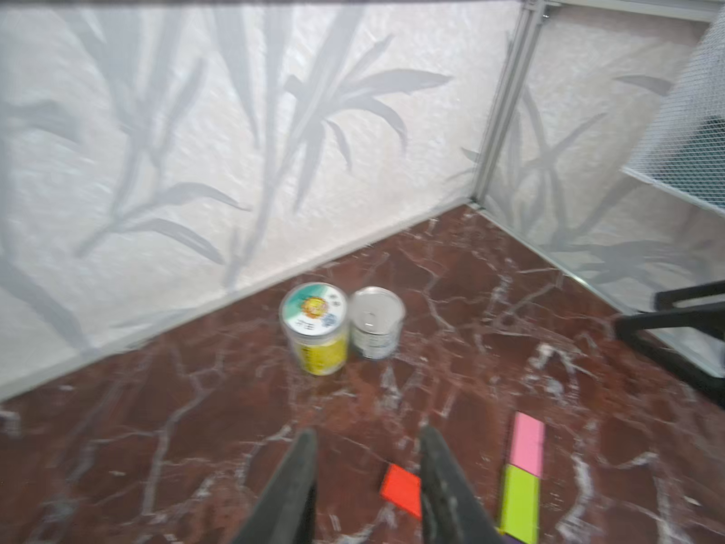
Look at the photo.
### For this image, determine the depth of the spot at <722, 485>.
34.2 cm

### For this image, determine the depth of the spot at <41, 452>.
34.1 cm

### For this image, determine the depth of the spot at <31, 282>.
36.3 cm

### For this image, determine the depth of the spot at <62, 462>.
33.5 cm

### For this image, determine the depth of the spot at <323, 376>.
41.3 cm

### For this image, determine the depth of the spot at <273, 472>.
33.5 cm

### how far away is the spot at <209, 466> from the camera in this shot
33.7 cm

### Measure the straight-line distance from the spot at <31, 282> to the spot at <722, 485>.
83.2 cm

